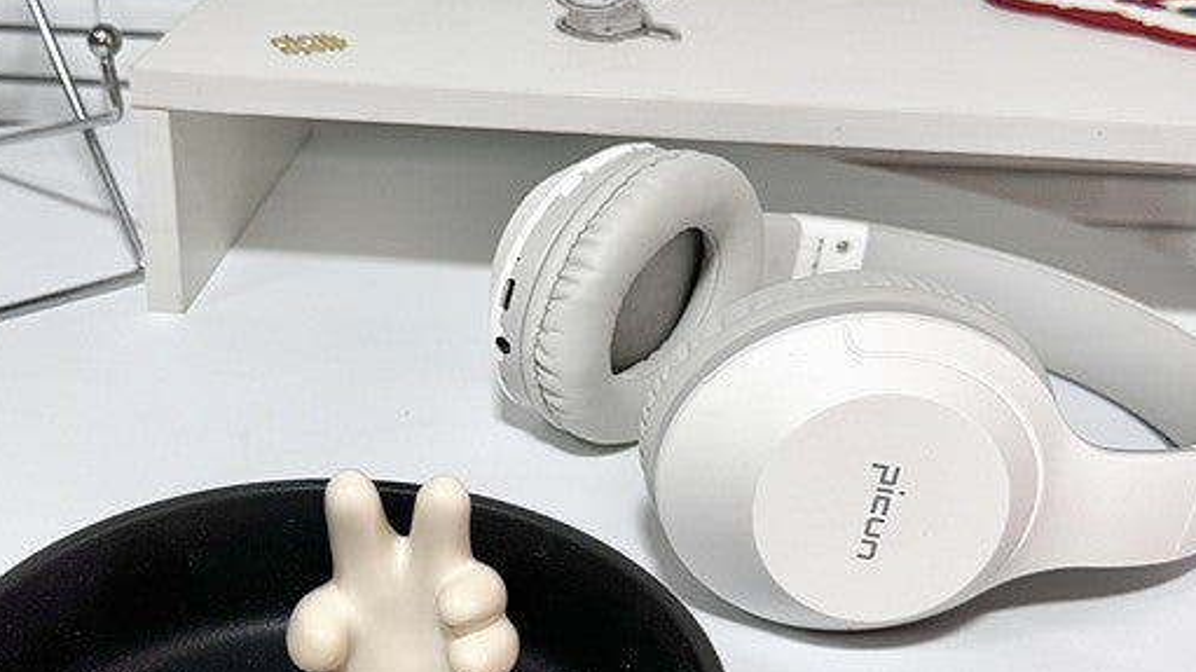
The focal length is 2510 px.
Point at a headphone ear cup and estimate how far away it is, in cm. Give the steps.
Position in the image: (850, 453)
Edges: (651, 488), (1056, 413)
Span in pixels = sqrt((1056 - 651)^2 + (488 - 413)^2) = 412 px
Physical span ≈ 7.9 cm
Depth = focal length * physical span / span in pixels = 2510 * 7.9 / 412 = 48.1 cm
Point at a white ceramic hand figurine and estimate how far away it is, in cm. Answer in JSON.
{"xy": [403, 614], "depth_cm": 46.2}
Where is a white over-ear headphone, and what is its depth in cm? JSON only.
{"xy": [853, 396], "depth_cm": 47.1}
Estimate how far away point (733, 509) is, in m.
0.485
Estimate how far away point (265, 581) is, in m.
0.499
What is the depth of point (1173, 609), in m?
0.527
